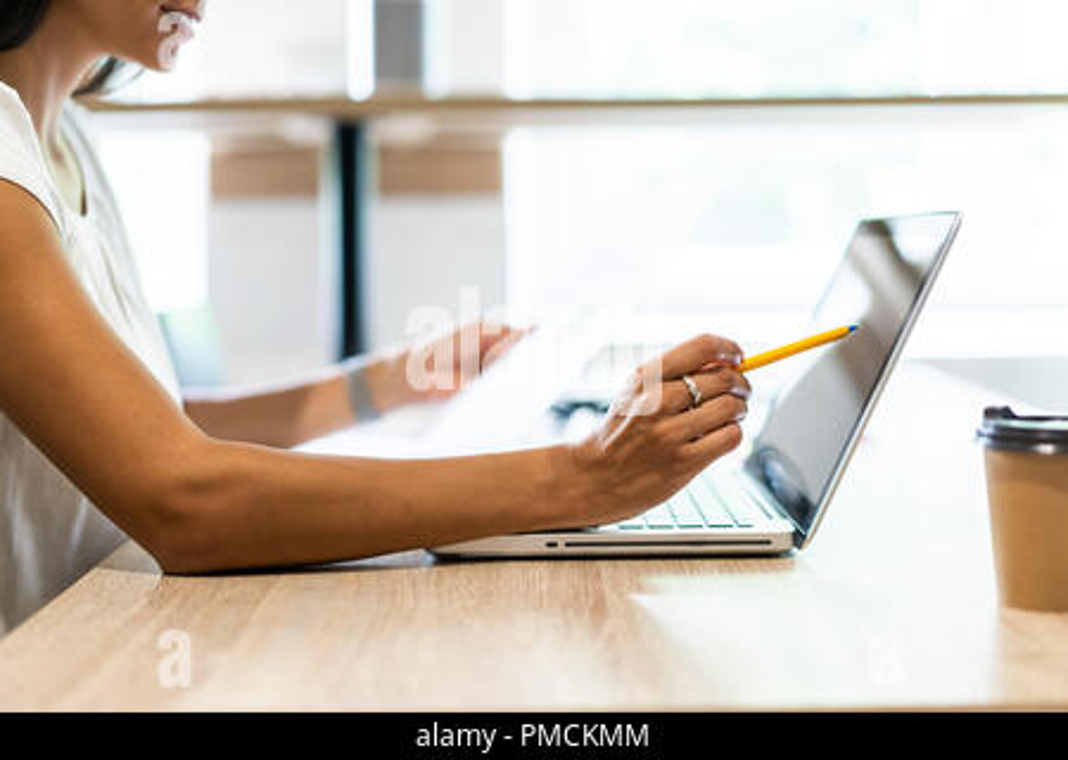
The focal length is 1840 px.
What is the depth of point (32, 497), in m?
1.31
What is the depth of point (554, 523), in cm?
117.6
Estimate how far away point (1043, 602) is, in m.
1.05
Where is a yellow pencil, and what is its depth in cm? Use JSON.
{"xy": [796, 347], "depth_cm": 118.9}
